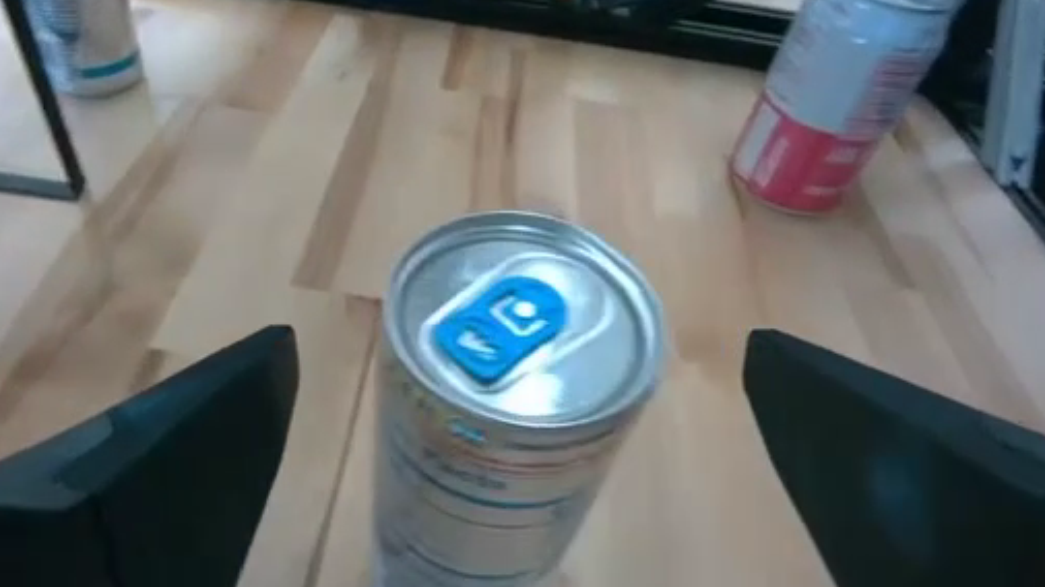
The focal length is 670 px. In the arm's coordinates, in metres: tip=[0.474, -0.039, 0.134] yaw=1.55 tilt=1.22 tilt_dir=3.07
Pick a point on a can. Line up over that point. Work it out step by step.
Can: at (519, 381)
Spot straight below the gripper: (520, 370)
Gap right in the picture ≈ 0.000 m
Gap up in the picture ≈ -0.001 m
Picture right, in the arm's axes = (cos(yaw), sin(yaw)) = (cos(1.55), sin(1.55)) = (0.021, 1.000)
Picture up, in the arm's axes = (-sin(yaw), cos(yaw)) = (-1.000, 0.021)
Move = gap right · picture right + gap up · picture up = 0.000 · (0.021, 1.000) + (-0.001) · (-1.000, 0.021) = (0.001, 0.000) m
Target = tip + move = (0.474, -0.039) + (0.001, 0.000) = (0.475, -0.039) m
Length of the move = √(0.001² + 0.000²) = 0.001 m
Lined up already (within 0.02 m)? 0.001 < 0.02, so yes
